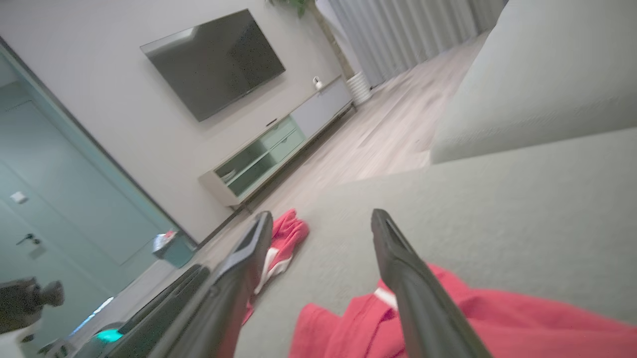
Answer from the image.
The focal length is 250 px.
depth of pixel x=580, y=266
Give it in meters. Answer in a sentence.
Answer: In this image, the depth of pixel x=580, y=266 is roughly 0.15 m.
So how far away from us is pixel x=309, y=116 in this picture? Give it in meters. Answer in a sentence.
Answer: The image puts pixel x=309, y=116 at a depth of 2.67 m.
Where along the depth axis is pixel x=66, y=193, counting from the camera? Give it in meters. Answer in a sentence.
Answer: Pixel x=66, y=193 has a depth from the camera of 2.23 m.
At what distance from the camera does pixel x=326, y=27 appear? Give it in meters. Answer in a sentence.
Answer: The estimated depth of pixel x=326, y=27 from the camera is 3.16 m.
I'd like to know the distance between pixel x=309, y=116 and pixel x=285, y=129. Give it in meters. Answer in a sentence.
Answer: Measured in 3D, the distance from pixel x=309, y=116 to pixel x=285, y=129 is 0.36 m.
How far is pixel x=242, y=56 from where the picture was taken? Give it in meters. Answer in a sentence.
Answer: Relative to the camera, pixel x=242, y=56 sits at a depth of 2.51 m.
Give me the range from the camera to pixel x=285, y=129. Give it in meters. Answer in a sentence.
Answer: Pixel x=285, y=129 sits 2.48 m from the camera.
Please tell me the depth of pixel x=192, y=161 as seen from the camera. Give it in meters. Answer in a sentence.
Answer: Looking through the camera, pixel x=192, y=161 is about 2.24 m away.
